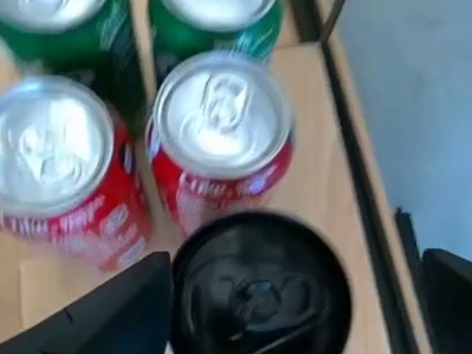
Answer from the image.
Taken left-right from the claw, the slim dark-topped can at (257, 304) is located 0.8 centimetres to the left.
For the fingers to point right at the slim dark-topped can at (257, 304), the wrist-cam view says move down.
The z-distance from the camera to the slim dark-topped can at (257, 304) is 12.3 centimetres.
